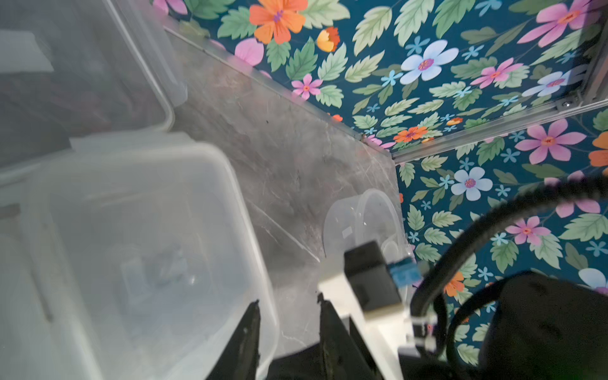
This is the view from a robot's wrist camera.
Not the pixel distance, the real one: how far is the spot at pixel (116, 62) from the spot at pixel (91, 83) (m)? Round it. Best guess: 0.03 m.
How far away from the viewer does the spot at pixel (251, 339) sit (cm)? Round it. I'd say 7 cm.
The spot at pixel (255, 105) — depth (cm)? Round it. It's about 31 cm away.
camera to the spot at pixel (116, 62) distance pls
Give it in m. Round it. Depth: 0.20 m.
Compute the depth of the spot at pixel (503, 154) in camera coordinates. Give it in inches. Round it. Maybe 22 in.
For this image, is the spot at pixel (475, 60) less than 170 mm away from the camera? No
